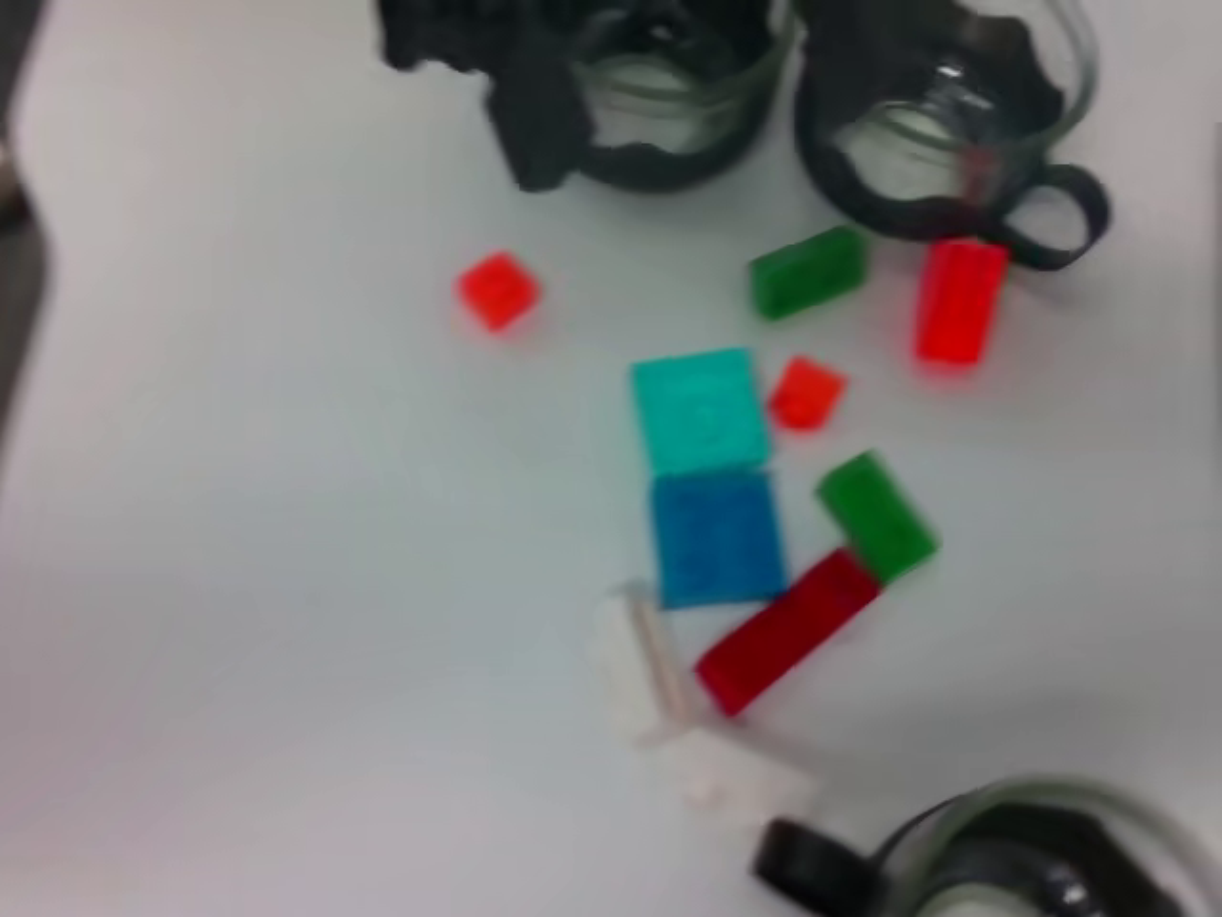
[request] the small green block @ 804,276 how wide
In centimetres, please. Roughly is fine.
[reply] The real width of the small green block @ 804,276 is roughly 2 centimetres.
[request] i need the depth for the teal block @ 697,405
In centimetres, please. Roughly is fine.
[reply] The teal block @ 697,405 lies at roughly 30 centimetres from the camera.
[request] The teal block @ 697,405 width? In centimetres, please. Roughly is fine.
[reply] For the teal block @ 697,405, the width is 3 centimetres.
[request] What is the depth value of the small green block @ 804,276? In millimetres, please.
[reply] The small green block @ 804,276 lies at roughly 328 millimetres from the camera.
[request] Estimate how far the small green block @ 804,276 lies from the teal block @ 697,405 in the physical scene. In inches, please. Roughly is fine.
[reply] The teal block @ 697,405 and the small green block @ 804,276 sit about 2 inches from each other.
